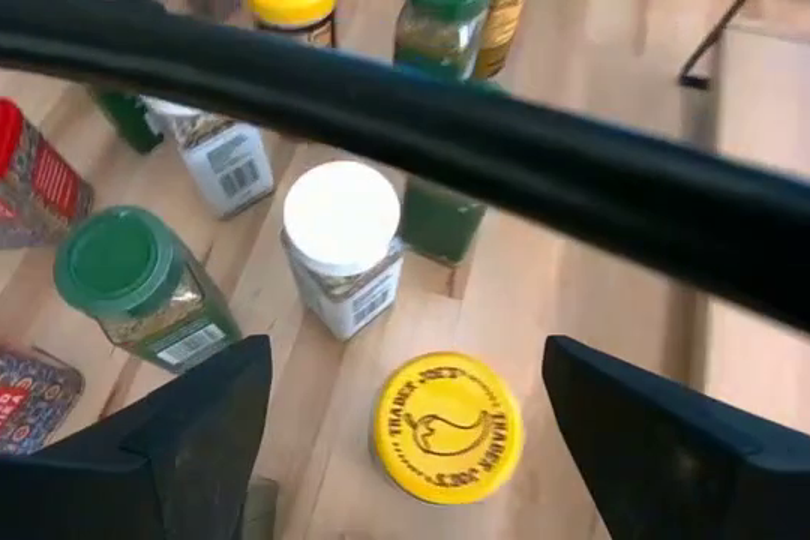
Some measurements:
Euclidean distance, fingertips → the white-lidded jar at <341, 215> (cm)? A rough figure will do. approx. 9 cm
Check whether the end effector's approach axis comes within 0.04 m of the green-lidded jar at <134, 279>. no
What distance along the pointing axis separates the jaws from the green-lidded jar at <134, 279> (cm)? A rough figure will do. approx. 7 cm
